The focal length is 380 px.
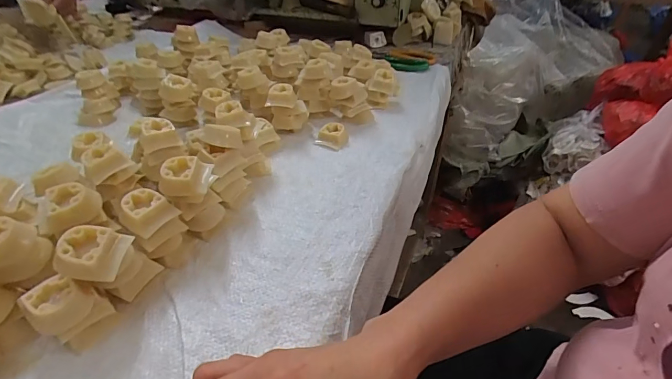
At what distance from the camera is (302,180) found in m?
0.452

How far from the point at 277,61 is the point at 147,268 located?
382 mm

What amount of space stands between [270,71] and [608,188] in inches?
19.60

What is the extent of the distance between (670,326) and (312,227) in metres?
0.276

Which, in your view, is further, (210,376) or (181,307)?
(181,307)

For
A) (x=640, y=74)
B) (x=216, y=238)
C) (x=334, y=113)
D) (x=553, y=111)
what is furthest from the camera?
(x=553, y=111)

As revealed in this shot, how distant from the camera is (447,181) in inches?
49.29

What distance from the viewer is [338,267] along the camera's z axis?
34.8 cm

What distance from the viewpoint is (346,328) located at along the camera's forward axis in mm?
311

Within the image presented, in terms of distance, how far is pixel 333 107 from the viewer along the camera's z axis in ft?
1.902

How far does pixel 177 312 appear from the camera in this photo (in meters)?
0.310

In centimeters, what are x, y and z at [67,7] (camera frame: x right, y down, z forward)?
(-54.7, -37.0, 77.5)

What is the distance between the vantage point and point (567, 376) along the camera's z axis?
0.877 feet

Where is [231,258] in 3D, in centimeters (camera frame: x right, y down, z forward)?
(-9.9, 6.5, 35.9)

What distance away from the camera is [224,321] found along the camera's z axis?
0.304m

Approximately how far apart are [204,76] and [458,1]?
2.359ft

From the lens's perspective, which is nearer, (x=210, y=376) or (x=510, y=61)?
(x=210, y=376)

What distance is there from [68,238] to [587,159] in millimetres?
1333

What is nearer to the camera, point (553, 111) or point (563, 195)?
point (563, 195)

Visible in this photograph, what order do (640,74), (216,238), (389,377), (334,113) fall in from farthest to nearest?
(640,74), (334,113), (216,238), (389,377)

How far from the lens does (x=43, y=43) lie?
834 mm

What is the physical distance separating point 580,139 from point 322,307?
1.196 m

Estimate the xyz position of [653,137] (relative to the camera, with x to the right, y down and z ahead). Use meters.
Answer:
(0.205, -0.034, 0.245)
